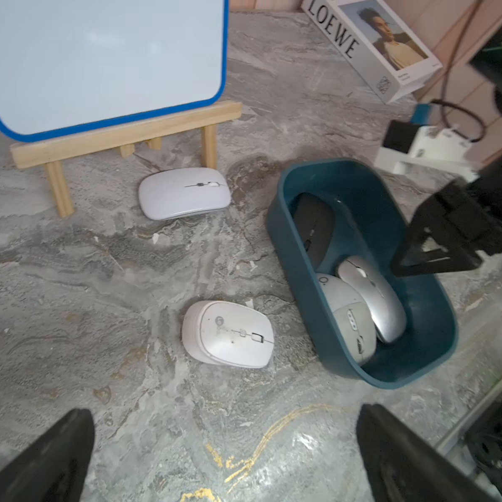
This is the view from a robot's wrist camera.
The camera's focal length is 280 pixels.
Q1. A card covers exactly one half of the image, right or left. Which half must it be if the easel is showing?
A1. right

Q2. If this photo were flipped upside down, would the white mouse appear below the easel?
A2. no

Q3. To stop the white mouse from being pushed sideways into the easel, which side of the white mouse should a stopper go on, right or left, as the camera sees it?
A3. left

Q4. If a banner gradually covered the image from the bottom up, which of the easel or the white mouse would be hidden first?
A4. the white mouse

